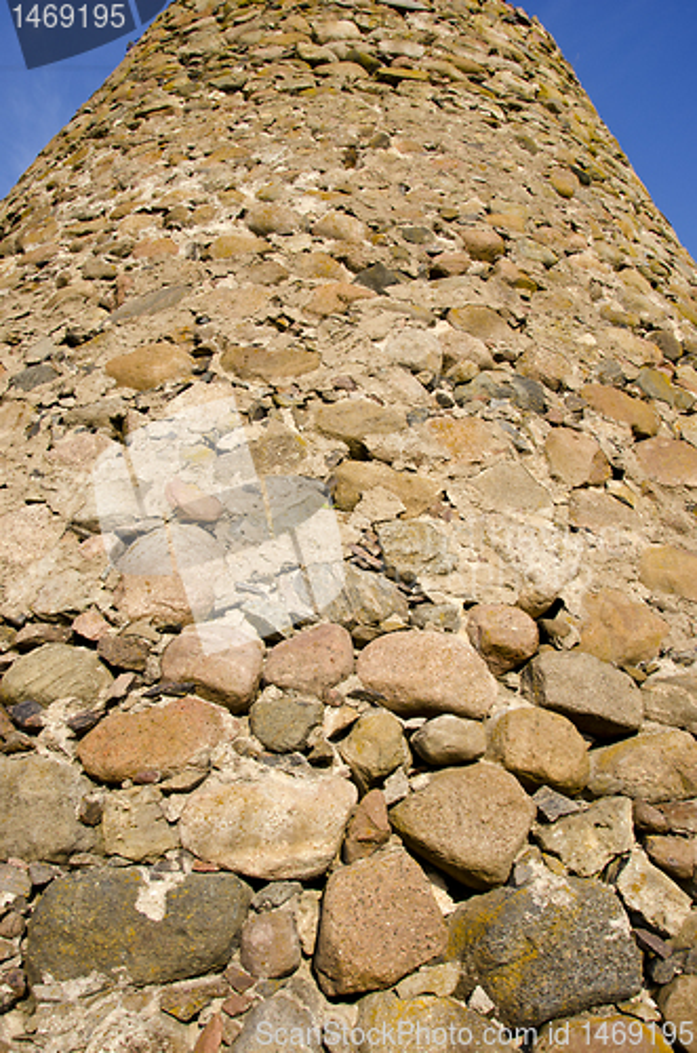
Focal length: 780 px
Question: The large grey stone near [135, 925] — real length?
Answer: 0.46 m.

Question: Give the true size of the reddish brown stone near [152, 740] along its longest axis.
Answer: 0.35 m.

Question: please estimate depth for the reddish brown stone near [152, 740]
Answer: 1.88 m.

